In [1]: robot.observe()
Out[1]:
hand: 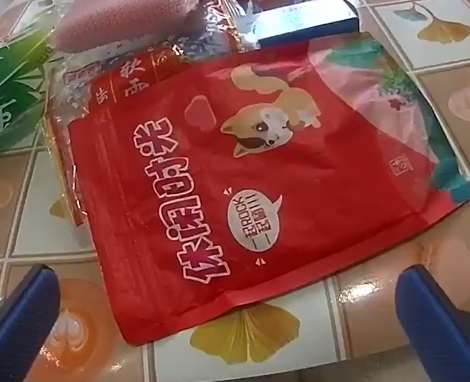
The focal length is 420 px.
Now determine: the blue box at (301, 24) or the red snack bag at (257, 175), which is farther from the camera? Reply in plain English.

The blue box is deeper.

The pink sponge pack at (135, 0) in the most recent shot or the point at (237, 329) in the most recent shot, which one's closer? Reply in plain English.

I'd say the point at (237, 329) in the most recent shot.

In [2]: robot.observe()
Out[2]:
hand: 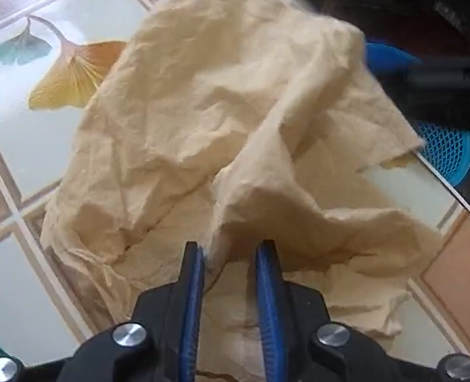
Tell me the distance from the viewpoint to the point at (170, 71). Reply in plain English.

The camera is 143 millimeters from the point at (170, 71).

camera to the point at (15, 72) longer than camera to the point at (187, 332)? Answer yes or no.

yes

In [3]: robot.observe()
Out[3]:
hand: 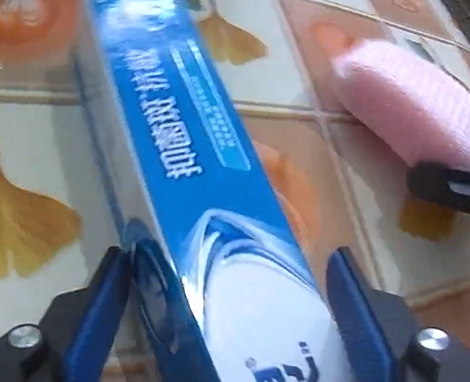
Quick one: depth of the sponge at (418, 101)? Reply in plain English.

That's 175 millimeters.

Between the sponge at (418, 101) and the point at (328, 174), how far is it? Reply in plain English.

54 millimeters or so.

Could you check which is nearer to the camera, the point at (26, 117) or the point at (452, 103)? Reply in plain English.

It's the point at (26, 117).

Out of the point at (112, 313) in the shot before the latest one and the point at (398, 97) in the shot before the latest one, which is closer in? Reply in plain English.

The point at (112, 313) in the shot before the latest one, it seems.

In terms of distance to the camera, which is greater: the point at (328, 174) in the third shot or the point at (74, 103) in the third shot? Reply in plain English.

The point at (328, 174) in the third shot is further.

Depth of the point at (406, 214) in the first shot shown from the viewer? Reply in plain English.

205 millimeters.

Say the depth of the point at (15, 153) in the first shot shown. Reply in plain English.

Its depth is about 293 millimeters.

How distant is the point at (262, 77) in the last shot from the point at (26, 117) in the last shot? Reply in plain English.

It's about 111 millimeters.

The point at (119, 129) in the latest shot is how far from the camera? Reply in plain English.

Estimated at 116 millimeters.

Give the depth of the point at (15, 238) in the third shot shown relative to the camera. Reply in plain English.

Estimated at 118 millimeters.

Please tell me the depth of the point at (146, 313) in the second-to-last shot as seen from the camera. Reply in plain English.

90 millimeters from the camera.

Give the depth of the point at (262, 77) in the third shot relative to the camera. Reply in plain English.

196 millimeters.

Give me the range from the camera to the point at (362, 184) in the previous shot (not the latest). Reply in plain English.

The depth is 151 millimeters.

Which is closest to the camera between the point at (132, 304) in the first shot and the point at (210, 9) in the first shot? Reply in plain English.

the point at (132, 304) in the first shot

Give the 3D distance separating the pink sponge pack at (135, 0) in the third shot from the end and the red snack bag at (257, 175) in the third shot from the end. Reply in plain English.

Estimated: 134 millimeters.

